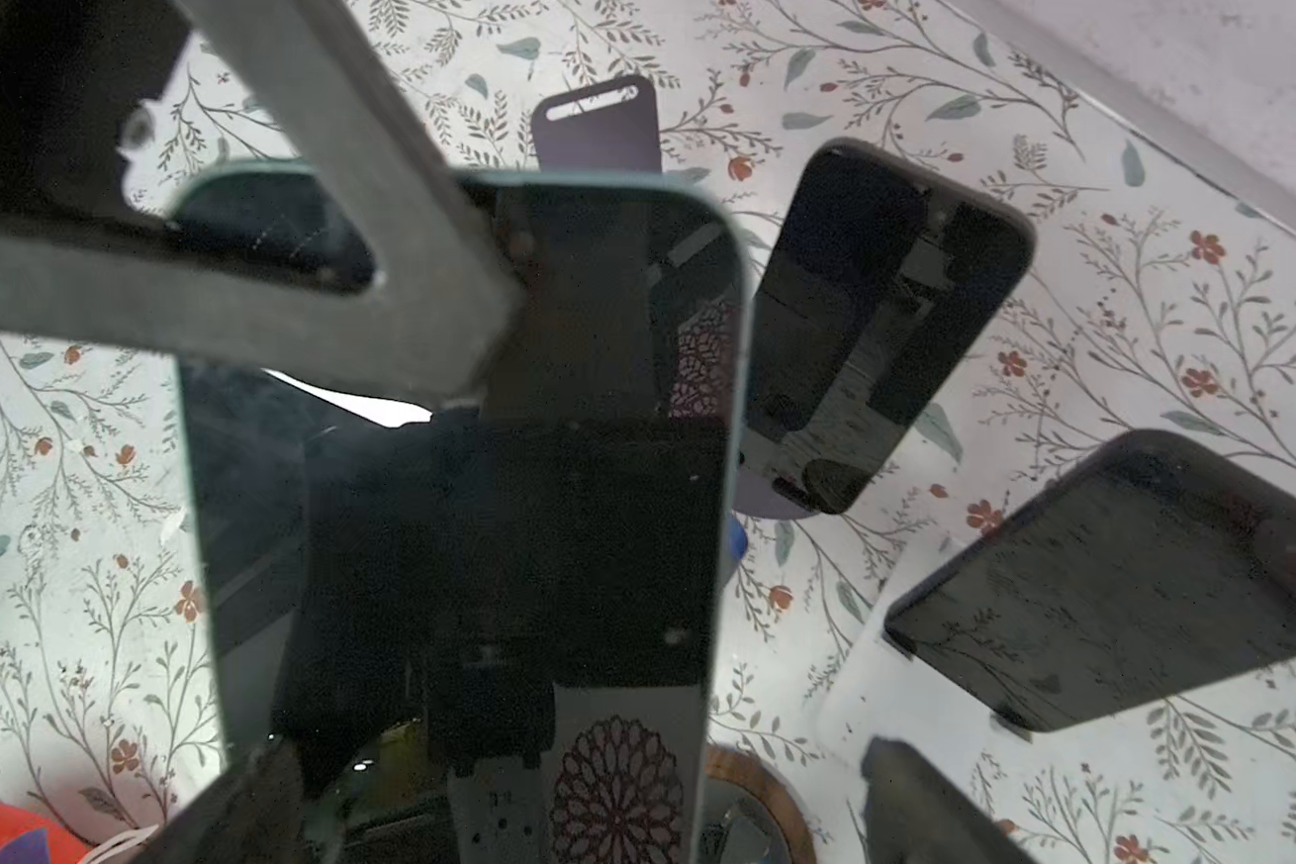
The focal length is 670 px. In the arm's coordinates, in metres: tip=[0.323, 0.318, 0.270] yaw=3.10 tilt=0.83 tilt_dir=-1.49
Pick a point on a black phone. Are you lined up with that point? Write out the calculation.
Black phone: at (1166, 576)
Spot straight below the gripper: (577, 776)
Gap right in the picture ≈ 0.156 m
Gap up in the picture ≈ 0.036 m
Picture right, in the arm's axes = (cos(yaw), sin(yaw)) = (cos(3.10), sin(3.10)) = (-0.999, 0.042)
Picture up, in the arm's axes = (-sin(yaw), cos(yaw)) = (-0.042, -0.999)
Move = gap right × picture right + gap up × picture up = 0.156 × (-0.999, 0.042) + 0.036 × (-0.042, -0.999) = (-0.157, -0.029) m
New position = tip + move = (0.323, 0.318) + (-0.157, -0.029) = (0.166, 0.289) m
Length of the move = √((-0.157)² + (-0.029)²) = 0.160 m
Lined up (within 0.02 m)? 0.160 ≥ 0.02, so no
